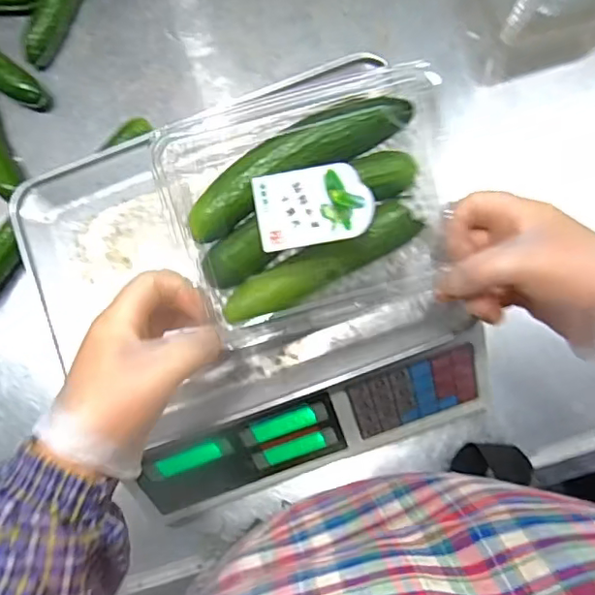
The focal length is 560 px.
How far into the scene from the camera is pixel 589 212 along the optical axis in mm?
1075

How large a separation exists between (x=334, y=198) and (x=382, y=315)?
0.458 feet

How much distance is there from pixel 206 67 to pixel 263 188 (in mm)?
353

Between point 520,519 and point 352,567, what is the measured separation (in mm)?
78

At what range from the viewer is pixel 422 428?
501 mm

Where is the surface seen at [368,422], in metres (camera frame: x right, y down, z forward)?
(0.063, 0.113, 0.481)

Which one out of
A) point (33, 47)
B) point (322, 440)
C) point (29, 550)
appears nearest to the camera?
point (29, 550)

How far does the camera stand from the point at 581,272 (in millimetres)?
300

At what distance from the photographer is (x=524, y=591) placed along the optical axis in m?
0.21

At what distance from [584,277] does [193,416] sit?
28.9cm

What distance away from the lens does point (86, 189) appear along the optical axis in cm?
48.1

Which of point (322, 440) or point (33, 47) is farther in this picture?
point (33, 47)

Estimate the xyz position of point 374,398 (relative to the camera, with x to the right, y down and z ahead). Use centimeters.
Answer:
(6.6, 9.0, 47.1)

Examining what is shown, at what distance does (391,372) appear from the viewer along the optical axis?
462 mm

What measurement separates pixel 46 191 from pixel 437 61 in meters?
0.40

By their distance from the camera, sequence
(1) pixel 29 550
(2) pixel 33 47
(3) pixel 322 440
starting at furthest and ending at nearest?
(2) pixel 33 47
(3) pixel 322 440
(1) pixel 29 550

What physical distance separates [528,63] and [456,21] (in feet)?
0.28

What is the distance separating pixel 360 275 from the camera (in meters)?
0.38

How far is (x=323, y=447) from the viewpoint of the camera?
1.590 ft

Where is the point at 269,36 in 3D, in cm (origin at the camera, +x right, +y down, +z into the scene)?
(-2.8, -26.4, 62.2)

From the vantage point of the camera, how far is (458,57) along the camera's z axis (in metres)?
0.61
